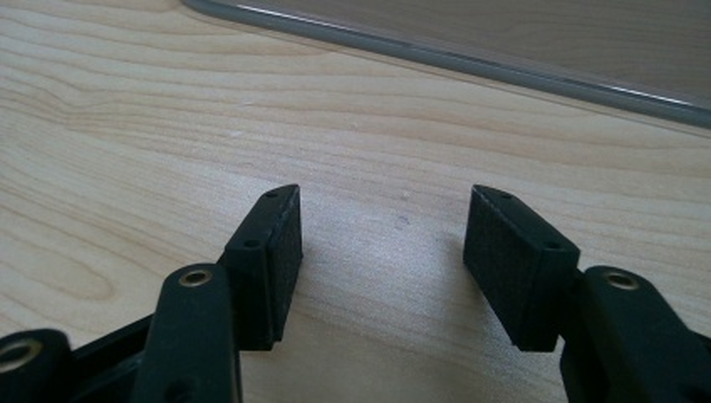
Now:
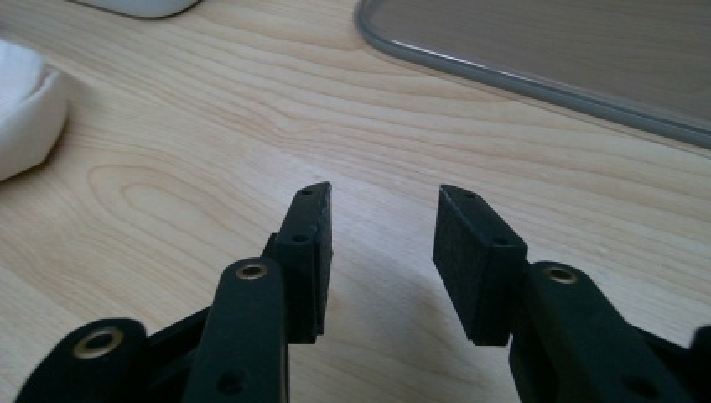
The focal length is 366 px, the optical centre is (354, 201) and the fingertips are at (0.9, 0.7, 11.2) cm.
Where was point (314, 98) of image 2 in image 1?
[113, 66]
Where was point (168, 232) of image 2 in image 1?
out of view
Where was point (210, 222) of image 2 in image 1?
out of view
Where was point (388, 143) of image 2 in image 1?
[191, 108]
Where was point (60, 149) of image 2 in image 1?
out of view
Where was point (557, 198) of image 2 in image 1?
[366, 147]
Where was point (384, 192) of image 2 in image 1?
[181, 161]
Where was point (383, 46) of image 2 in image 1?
[203, 6]
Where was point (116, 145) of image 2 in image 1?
out of view
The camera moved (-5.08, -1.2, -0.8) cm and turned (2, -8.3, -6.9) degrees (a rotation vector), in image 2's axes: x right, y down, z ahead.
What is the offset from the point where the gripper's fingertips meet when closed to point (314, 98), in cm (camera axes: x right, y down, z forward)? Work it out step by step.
Match in image 1: (113, 66)
Lens distortion: small
With the camera's turn undone = (113, 66) rotated by (-2, 8.3, 6.9) degrees = (200, 67)
Parallax in x = 200 − 314 = -114 px
Pixels from centre = 200 − 354 = -154 px
Depth = (focal length × move right − pixels from centre × move ahead) ÷ parallax = (366 × (-5.08) − (-154) × (-0.8)) ÷ (-114) = (-1859.28 − 123.2) ÷ (-114) = -1982.48 ÷ (-114) = 17.4 cm
Right of the camera = (x − centre x) × depth ÷ focal length = (314 − 354) × 17.4 ÷ 366 = -1.9 cm
Down from the camera = (y − centre y) × depth ÷ focal length = (98 − 201) × 17.4 ÷ 366 = -4.9 cm
Offset = (right, down, depth) − fingertips = (-1.9, -4.9, 17.4) − (0.9, 0.7, 11.2) = (-2.8, -5.6, 6.2) cm
Would closing now pinch that exact spot? no
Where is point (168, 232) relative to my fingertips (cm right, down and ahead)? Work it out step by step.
Match in image 1: out of view, so can't triangulate
Depth ≈ 13.8 cm
Right of the camera = (x − centre x) × depth ÷ focal length = (168 − 354) × 13.8 ÷ 366 = -7.0 cm
Down from the camera = (y − centre y) × depth ÷ focal length = (232 − 201) × 13.8 ÷ 366 = 1.2 cm
Offset = (right, down, depth) − fingertips = (-7.0, 1.2, 13.8) − (0.9, 0.7, 11.2) = (-7.9, 0.5, 2.6) cm
Would closing now pinch that exact spot? no
